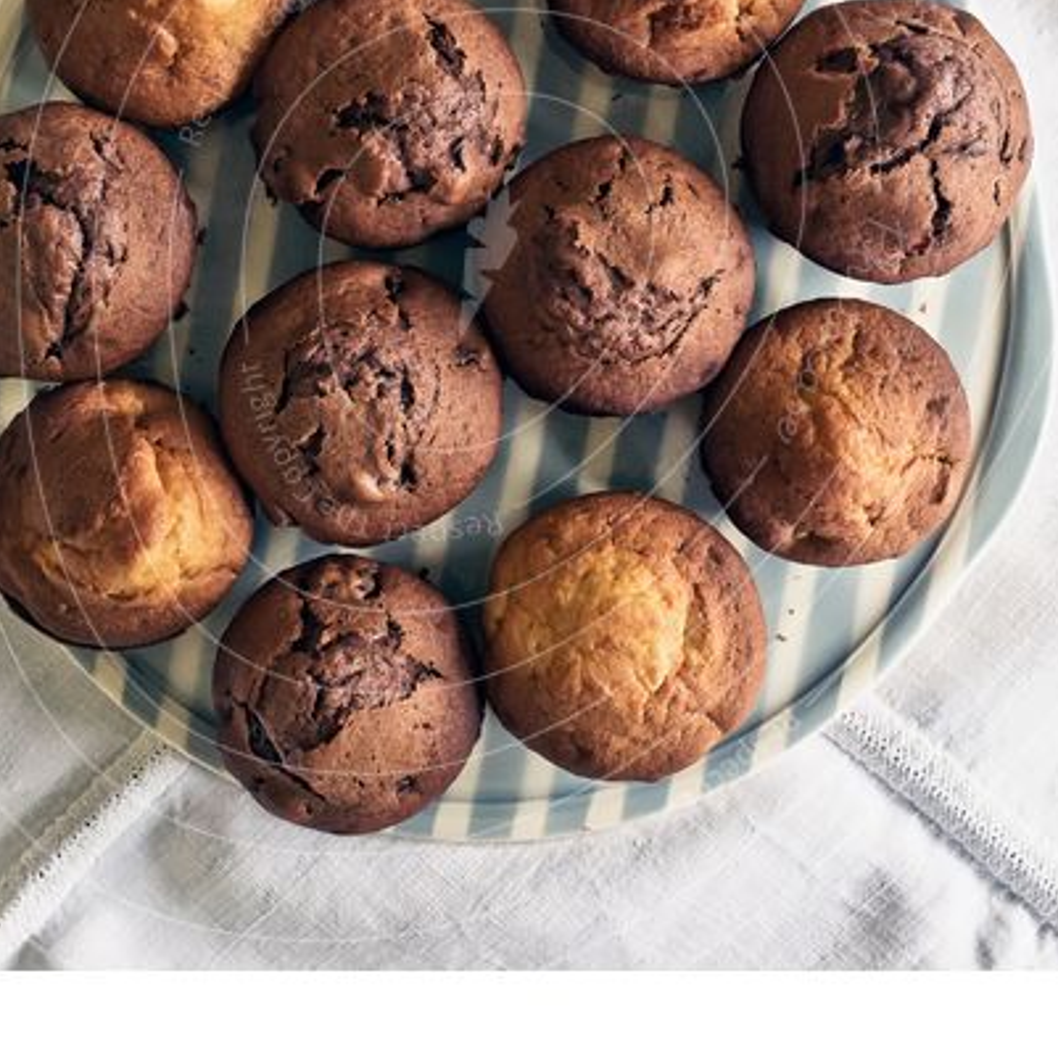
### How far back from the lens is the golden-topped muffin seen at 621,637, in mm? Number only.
517

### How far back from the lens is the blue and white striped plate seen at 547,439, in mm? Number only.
556

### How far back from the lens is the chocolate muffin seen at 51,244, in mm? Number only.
512

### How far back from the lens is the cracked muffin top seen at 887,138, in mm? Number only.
515

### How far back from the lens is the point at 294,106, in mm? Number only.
518

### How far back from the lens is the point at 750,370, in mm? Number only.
531

